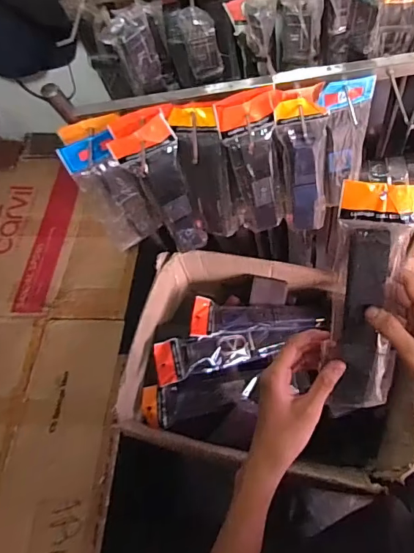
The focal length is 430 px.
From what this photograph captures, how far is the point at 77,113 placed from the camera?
0.584m

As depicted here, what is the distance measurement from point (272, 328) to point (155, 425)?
298 millimetres

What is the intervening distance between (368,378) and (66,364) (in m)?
0.706

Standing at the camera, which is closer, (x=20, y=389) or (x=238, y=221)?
(x=238, y=221)

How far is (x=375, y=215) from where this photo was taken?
39.1 cm

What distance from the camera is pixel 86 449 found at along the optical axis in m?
0.952

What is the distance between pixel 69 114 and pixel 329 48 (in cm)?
39.8

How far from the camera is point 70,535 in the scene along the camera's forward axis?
3.018 ft

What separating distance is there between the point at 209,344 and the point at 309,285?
248mm

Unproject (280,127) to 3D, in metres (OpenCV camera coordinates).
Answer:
(0.106, -0.215, 0.570)

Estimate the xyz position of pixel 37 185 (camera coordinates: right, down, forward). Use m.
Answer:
(-0.425, -0.262, 1.198)

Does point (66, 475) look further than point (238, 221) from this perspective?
Yes

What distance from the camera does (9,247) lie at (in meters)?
1.134

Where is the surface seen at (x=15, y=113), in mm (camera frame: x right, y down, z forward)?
(-489, -450, 1179)

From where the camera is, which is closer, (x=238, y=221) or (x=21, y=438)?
(x=238, y=221)

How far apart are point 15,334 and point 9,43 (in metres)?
0.610

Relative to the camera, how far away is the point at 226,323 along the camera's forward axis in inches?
38.44

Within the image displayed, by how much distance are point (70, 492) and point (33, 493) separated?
0.067 m

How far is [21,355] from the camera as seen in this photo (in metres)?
1.038

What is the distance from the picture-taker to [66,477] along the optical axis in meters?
0.945

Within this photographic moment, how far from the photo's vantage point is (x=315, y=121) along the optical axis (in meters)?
0.569
